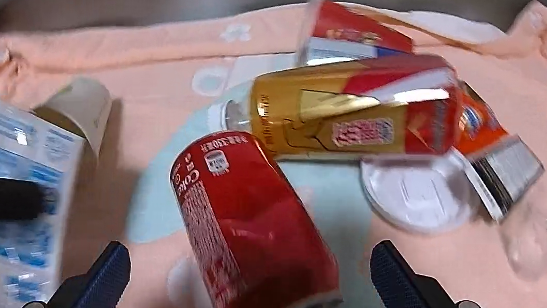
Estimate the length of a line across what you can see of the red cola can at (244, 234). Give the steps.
True span ≈ 5.6 cm
Opposite edges: (195, 253), (306, 211)
Span in pixels = √((306 − 195)² + (253 − 211)²) = 119 px
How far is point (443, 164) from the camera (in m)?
0.22
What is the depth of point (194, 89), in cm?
32.0
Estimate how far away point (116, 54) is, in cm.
36.6
